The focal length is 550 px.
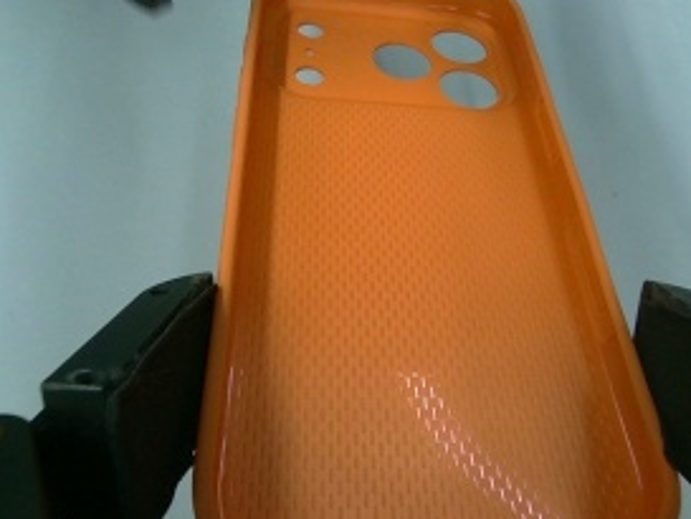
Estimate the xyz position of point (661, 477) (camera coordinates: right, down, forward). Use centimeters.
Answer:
(4.9, 3.4, 8.2)

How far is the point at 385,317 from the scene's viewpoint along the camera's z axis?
0.101 meters

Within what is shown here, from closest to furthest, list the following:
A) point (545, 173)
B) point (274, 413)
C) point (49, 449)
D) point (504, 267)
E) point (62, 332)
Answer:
1. point (49, 449)
2. point (274, 413)
3. point (504, 267)
4. point (545, 173)
5. point (62, 332)

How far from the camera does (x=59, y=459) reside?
6.2 centimetres

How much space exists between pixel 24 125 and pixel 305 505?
0.213 meters

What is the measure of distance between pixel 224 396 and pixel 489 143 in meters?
0.100

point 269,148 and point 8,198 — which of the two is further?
point 8,198

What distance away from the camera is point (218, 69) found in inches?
9.30

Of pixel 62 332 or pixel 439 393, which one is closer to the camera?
pixel 439 393

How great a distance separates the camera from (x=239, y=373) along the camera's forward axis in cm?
9.2

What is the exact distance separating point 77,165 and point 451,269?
0.174 meters

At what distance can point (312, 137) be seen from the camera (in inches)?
5.41

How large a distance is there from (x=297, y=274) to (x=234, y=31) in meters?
0.175

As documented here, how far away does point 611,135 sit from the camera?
227 mm

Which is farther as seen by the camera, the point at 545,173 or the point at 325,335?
the point at 545,173

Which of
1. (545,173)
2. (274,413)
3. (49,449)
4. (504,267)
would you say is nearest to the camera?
(49,449)

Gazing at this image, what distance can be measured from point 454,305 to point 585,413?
30 millimetres

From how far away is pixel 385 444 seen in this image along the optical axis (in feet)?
0.289

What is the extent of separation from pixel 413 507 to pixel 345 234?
0.055 m

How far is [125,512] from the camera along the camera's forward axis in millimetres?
64

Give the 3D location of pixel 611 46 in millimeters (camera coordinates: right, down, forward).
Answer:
(119, -95, 241)

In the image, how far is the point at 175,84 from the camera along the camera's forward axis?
0.769 ft

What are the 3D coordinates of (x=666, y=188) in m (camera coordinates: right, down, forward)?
(0.132, -0.029, 0.220)
